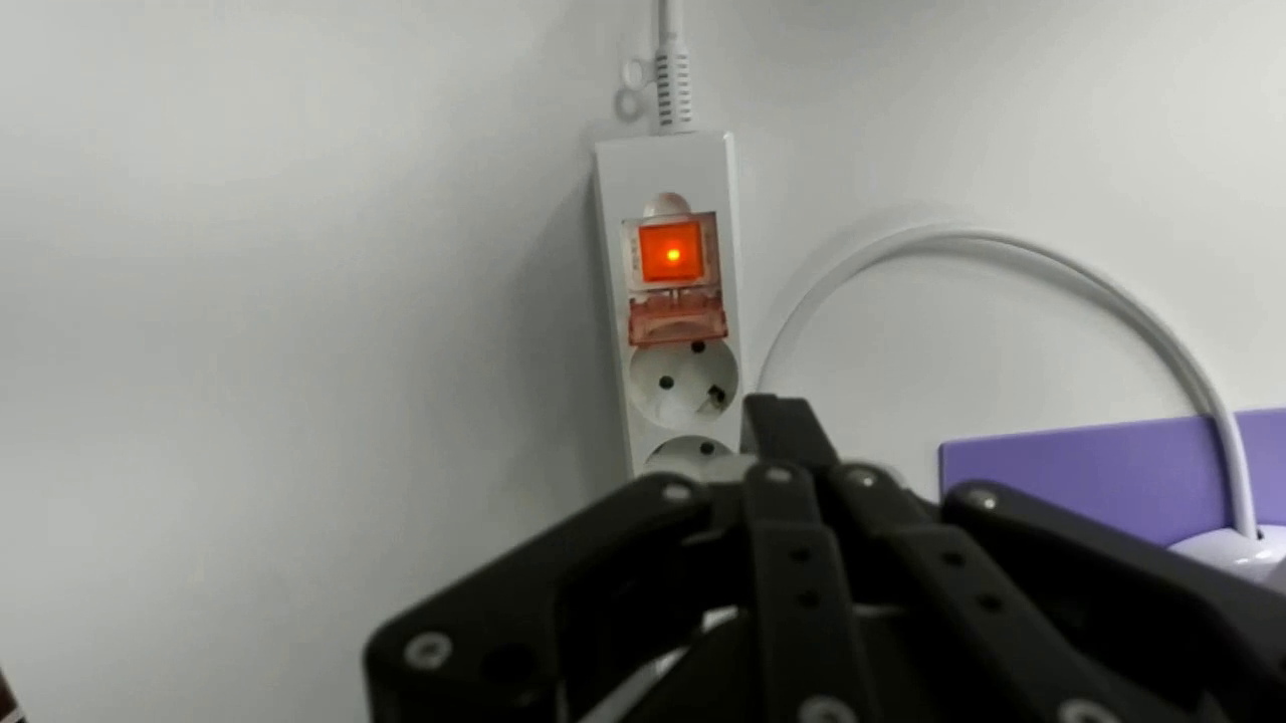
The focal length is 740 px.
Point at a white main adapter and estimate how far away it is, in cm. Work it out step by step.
Location: (667, 174)
Edge pixels: (609, 310), (737, 303)
Apparent size = √((737 − 609)² + (310 − 303)²) = 128 px
Actual size ≈ 4.8 cm
Distance = focal length × actual size / apparent size = 740 × 4.8 / 128 = 27.8 cm
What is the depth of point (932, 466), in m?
0.328
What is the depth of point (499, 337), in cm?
31.9
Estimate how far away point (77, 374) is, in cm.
32.7
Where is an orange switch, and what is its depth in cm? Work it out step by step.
Location: (671, 259)
Edge pixels: (640, 255), (701, 250)
Apparent size = √((701 − 640)² + (255 − 250)²) = 61 px
Actual size ≈ 2.3 cm
Distance = focal length × actual size / apparent size = 740 × 2.3 / 61 = 27.9 cm
